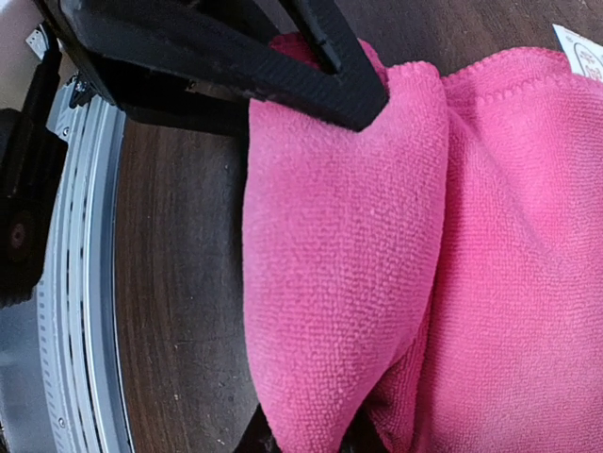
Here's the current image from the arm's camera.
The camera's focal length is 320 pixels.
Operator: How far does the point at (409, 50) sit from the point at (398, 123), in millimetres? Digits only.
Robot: 61
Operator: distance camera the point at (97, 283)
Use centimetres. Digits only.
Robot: 18.9
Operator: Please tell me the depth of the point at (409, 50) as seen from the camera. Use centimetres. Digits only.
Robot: 11.1
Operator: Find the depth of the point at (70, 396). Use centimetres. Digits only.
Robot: 19.2
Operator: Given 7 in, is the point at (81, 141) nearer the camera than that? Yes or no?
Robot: no
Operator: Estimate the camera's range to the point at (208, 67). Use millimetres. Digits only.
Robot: 62
